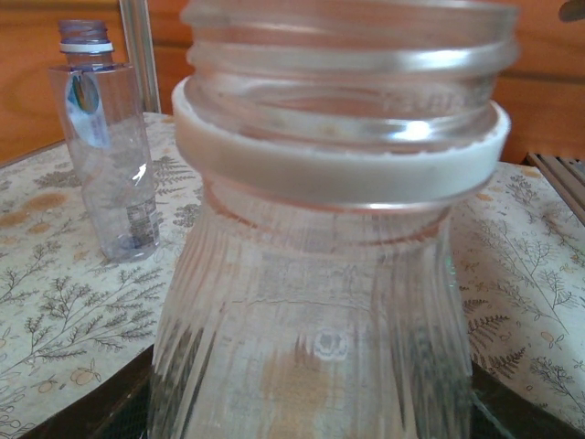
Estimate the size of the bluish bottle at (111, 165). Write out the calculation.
Actual size ≈ 18.0 cm
Edges: (81, 20), (131, 260)
Size in the image = √((131 − 81)² + (260 − 20)²) = 245 px
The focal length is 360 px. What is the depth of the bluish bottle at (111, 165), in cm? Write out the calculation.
Depth = focal length × actual size / size in the image = 360 × 18.0 / 245 = 26.4 cm
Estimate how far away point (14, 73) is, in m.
0.497
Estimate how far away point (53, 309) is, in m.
0.256
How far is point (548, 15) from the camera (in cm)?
50.5
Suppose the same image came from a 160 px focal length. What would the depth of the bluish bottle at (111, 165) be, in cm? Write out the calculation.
Depth = focal length × actual size / size in the image = 160 × 18.0 / 245 = 11.8 cm
